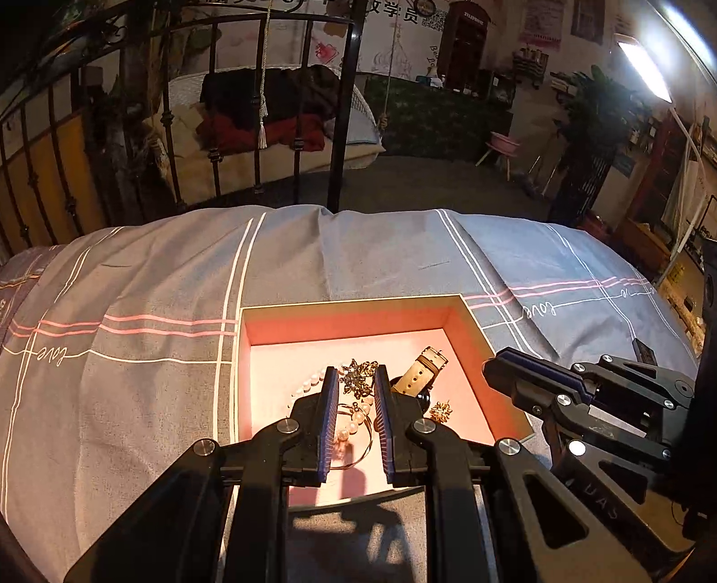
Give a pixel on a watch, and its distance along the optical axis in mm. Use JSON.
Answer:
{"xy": [424, 373], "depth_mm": 176}

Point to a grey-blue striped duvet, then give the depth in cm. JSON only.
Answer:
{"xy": [156, 278], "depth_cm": 24.7}

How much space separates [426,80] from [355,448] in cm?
282.8

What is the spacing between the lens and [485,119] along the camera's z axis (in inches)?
88.60

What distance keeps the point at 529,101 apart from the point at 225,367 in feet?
11.424

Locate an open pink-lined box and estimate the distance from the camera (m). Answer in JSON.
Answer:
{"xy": [350, 310], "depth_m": 0.230}

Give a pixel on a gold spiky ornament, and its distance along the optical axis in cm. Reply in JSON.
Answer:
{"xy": [359, 380], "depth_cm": 22.2}

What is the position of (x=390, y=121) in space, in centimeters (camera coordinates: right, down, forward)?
(26.4, -140.4, 196.8)

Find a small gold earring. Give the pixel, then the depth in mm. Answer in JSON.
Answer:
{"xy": [441, 412], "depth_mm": 205}

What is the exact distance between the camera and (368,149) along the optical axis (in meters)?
1.224

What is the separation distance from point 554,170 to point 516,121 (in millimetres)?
819

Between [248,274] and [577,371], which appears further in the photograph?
[248,274]

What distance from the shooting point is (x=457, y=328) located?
25.6 centimetres

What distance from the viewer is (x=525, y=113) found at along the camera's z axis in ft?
7.169

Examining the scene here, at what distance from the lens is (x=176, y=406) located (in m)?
0.172

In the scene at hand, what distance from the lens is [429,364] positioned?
0.178m

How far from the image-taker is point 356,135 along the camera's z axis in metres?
1.196

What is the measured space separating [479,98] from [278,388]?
3.222 m

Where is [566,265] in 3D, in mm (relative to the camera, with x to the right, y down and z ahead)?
(388, -54, 411)

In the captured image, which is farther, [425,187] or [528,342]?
[425,187]

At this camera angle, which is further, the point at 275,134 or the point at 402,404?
the point at 275,134

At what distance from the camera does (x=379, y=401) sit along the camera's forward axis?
0.094 meters
